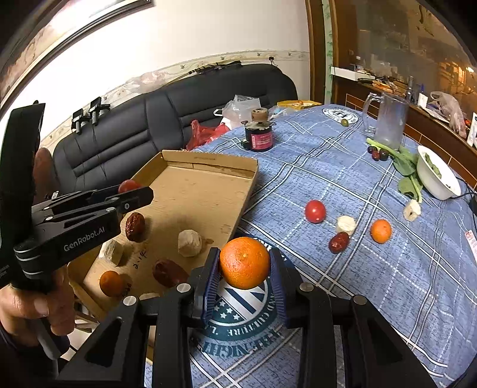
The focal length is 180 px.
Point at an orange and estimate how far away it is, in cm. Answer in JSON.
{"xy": [244, 263], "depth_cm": 10.1}
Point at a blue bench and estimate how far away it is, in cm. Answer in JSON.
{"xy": [373, 269], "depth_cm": 17.8}
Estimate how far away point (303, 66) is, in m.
1.220
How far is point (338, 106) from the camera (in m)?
0.559
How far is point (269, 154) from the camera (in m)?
0.364
